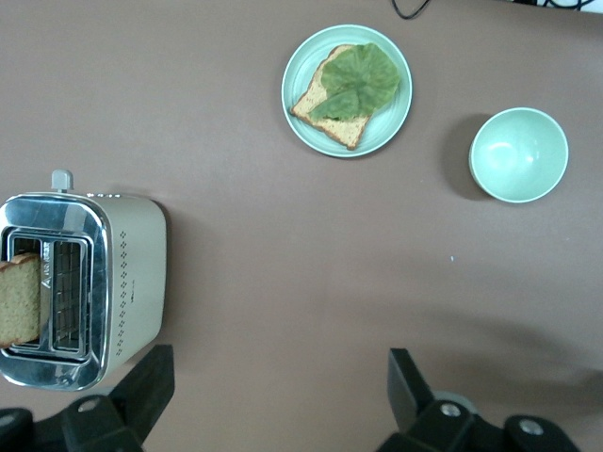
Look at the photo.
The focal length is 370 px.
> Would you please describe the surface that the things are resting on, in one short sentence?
They are resting on a plain, greyish-brown flat surface.
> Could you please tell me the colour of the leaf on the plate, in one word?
Green
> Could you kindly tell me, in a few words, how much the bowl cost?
Sorry, I can't tell from the photo.
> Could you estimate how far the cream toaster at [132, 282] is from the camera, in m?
0.51 m
